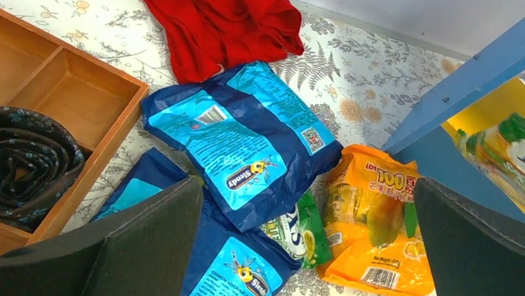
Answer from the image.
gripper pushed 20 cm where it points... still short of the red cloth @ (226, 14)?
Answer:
Yep.
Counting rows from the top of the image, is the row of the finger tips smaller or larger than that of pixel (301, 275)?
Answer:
Smaller.
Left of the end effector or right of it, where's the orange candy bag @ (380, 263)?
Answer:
right
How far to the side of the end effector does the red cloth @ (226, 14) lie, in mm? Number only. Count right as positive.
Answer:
-113
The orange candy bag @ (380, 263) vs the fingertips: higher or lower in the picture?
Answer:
Lower.
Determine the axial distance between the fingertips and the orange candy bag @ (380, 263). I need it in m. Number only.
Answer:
0.070
